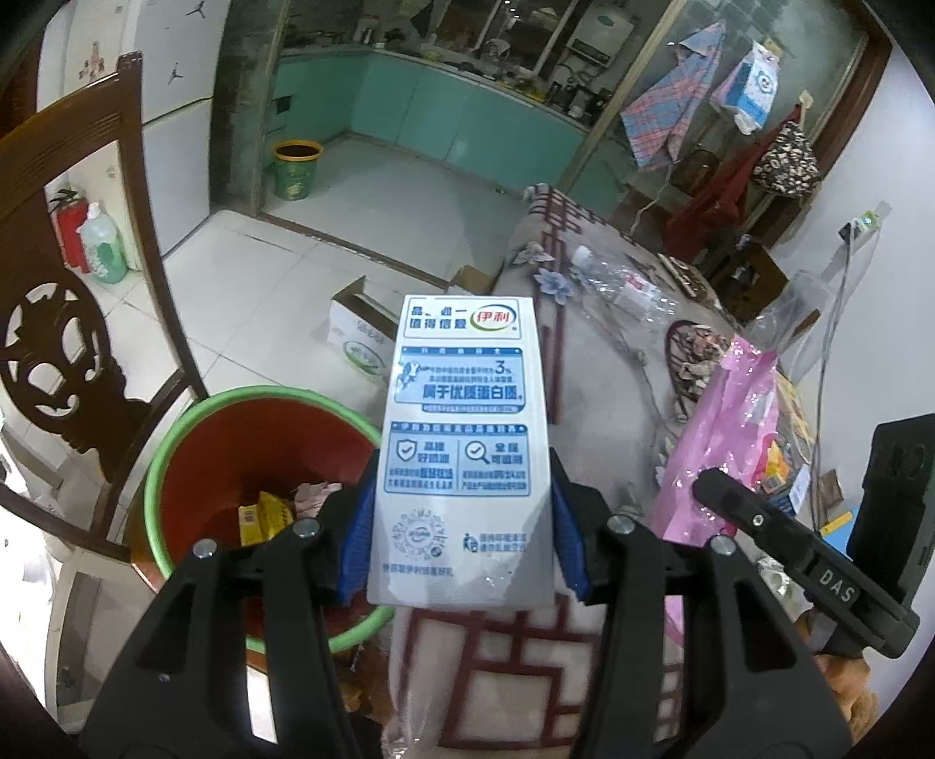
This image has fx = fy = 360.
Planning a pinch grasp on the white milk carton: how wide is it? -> It measures about 5.1 centimeters.
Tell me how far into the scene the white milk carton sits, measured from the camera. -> It's roughly 10.8 centimeters from the lens.
